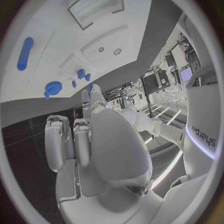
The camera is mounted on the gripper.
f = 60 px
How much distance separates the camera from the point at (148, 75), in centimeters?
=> 111.8cm.
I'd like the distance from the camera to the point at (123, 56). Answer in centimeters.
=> 18.1cm.
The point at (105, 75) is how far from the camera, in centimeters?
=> 29.3cm.
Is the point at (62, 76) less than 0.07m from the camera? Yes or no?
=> No.
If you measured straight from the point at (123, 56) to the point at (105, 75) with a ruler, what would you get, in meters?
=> 0.132m.
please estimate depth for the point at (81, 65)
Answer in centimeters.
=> 15.3cm.
